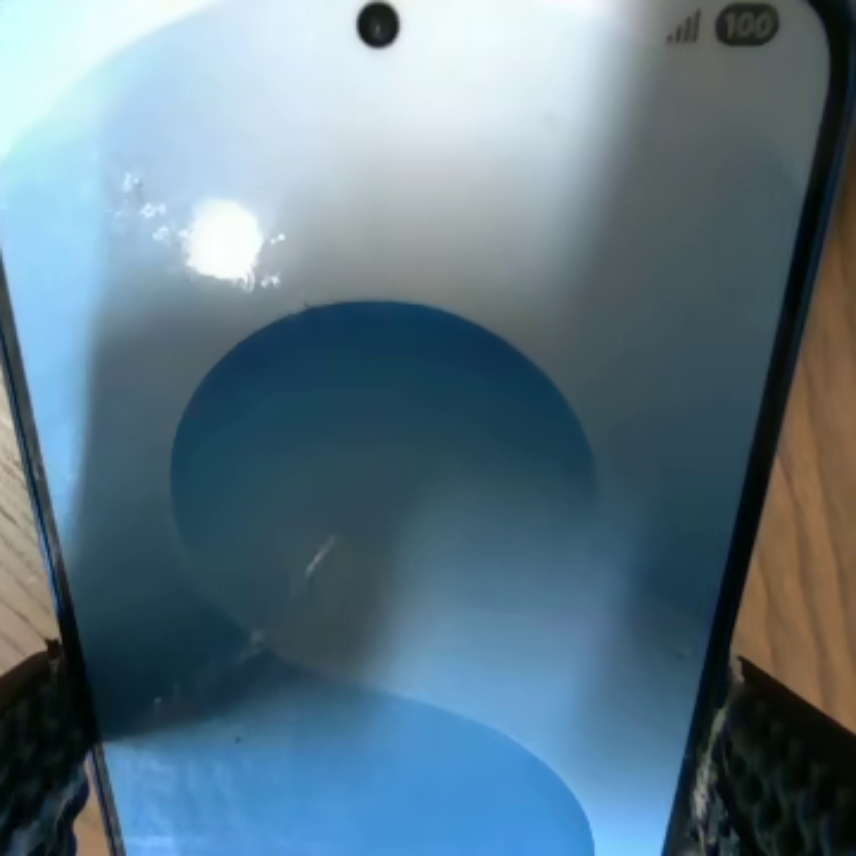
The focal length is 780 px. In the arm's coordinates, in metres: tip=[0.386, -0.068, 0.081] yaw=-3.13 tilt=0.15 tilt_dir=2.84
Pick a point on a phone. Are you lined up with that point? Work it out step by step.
Phone: at (403, 236)
Going straight down, the gripper lands at: (388, 702)
Error right in the image ≈ 0.003 m
Error up in the image ≈ 0.056 m
Image right, in the arm's axes = (cos(yaw), sin(yaw)) = (cos(-3.13), sin(-3.13)) = (-1.000, -0.012)
Image up, in the arm's axes = (-sin(yaw), cos(yaw)) = (0.012, -1.000)
Move = error right · image right + error up · image up = 0.003 · (-1.000, -0.012) + 0.056 · (0.012, -1.000) = (-0.002, -0.056) m
Goal = tip + move = (0.386, -0.068) + (-0.002, -0.056) = (0.384, -0.124) m
Distance to move = √((-0.002)² + (-0.056)²) = 0.056 m
Lined up (within 0.02 m)? 0.056 ≥ 0.02, so no
